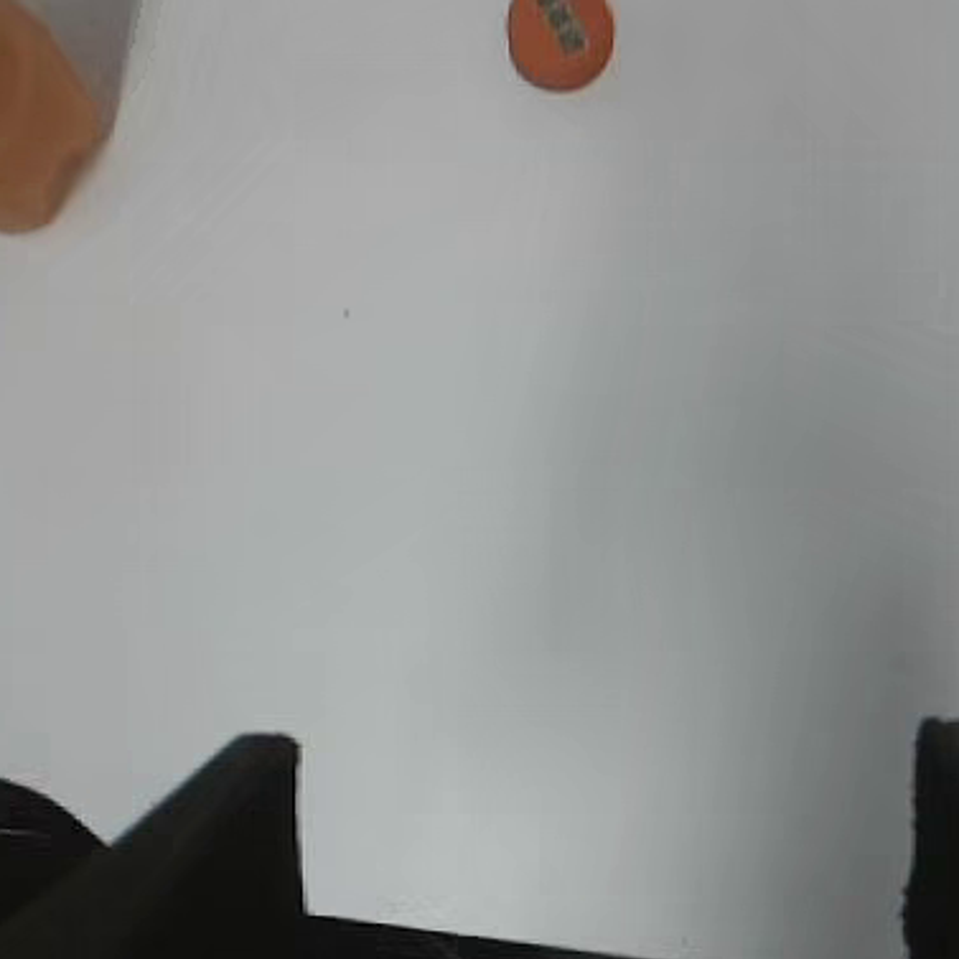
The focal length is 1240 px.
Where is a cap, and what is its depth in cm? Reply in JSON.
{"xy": [563, 39], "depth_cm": 35.0}
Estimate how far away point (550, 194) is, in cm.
35.0
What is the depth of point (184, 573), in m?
0.34
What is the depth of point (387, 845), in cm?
33.6
